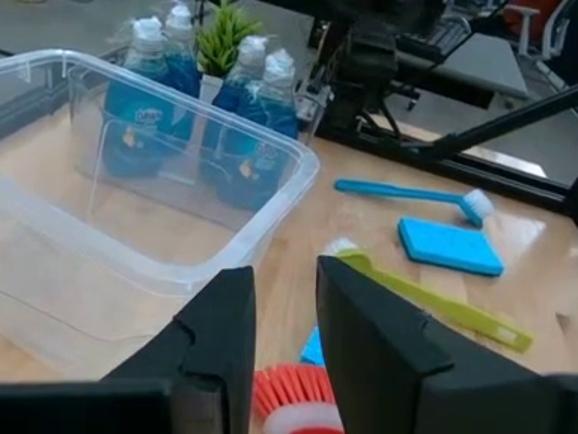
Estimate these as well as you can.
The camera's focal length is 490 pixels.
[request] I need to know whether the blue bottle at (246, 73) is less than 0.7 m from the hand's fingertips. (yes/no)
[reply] Yes.
